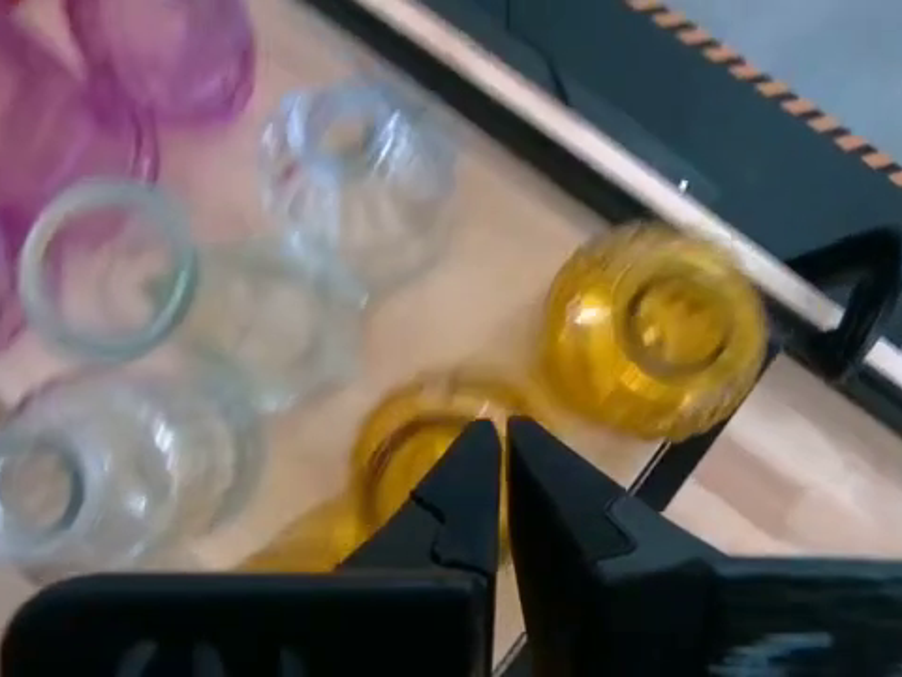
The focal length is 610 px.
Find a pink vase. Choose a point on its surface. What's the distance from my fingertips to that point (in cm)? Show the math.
Where the fingertips would meet: at (500, 443), depth ≈ 10.9 cm
Pink vase: at (170, 47), depth ≈ 20.2 cm
Ahead = object depth − fingertip depth = 20.2 − 10.9 = 9.3 cm
Right of the fingertips ≈ -10.1 cm
Down from the fingertips ≈ -11.6 cm
Distance = √(ahead² + right² + down²) = √(9.3² + (-10.1)² + (-11.6)²) = 18.0 cm
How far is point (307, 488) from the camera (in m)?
0.24
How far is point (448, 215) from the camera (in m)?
0.25
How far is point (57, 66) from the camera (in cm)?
19.4
